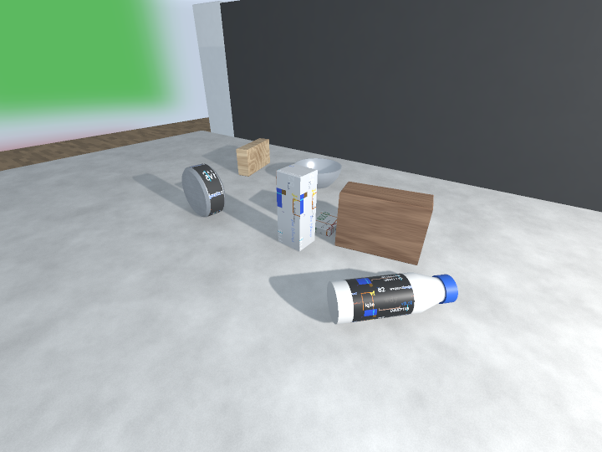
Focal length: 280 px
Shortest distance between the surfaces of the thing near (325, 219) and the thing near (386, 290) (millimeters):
130
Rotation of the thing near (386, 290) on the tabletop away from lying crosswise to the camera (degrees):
10
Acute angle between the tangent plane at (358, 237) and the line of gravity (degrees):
0
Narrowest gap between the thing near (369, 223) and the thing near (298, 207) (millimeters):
31
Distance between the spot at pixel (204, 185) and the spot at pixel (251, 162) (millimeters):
235
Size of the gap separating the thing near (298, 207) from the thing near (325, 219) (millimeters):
18
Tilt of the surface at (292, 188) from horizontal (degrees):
90
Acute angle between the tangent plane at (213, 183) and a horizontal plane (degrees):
58
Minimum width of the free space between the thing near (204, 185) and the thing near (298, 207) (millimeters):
113
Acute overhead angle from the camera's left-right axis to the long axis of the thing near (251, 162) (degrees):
69
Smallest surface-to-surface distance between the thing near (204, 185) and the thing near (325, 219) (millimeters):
140
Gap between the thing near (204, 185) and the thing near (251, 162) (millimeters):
153
